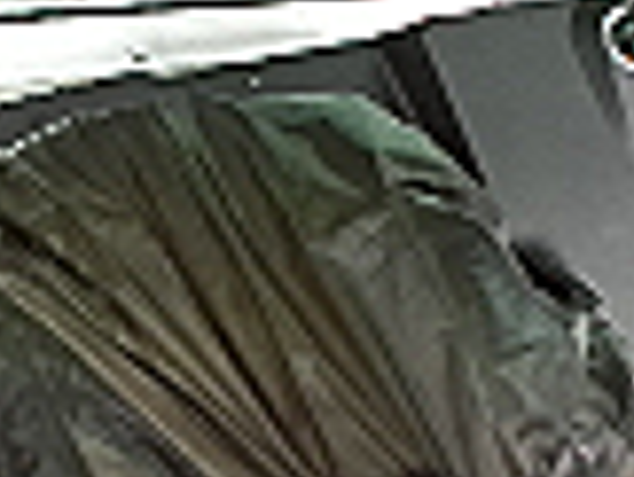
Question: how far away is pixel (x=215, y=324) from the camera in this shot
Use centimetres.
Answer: 17.4 cm

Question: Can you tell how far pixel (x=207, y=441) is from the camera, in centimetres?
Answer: 13.0 cm

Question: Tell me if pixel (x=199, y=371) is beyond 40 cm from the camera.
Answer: no

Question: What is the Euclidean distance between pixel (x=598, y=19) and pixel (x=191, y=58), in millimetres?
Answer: 409 mm

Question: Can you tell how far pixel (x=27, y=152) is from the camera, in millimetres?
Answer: 169 mm

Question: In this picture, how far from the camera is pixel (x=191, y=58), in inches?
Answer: 30.8 in

